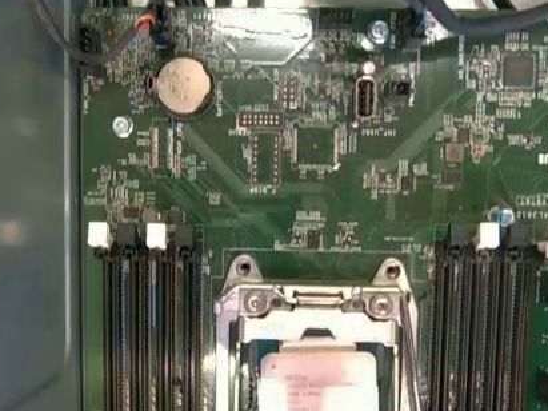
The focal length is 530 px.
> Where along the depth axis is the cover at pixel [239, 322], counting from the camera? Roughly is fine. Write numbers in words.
nineteen centimetres
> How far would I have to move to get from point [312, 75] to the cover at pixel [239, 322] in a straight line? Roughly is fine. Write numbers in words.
ten centimetres
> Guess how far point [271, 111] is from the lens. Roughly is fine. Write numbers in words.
twenty centimetres
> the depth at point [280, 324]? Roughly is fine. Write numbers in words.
nineteen centimetres
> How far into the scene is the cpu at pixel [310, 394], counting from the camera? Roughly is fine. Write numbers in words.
nineteen centimetres
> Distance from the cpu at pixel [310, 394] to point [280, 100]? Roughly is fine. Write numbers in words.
eleven centimetres
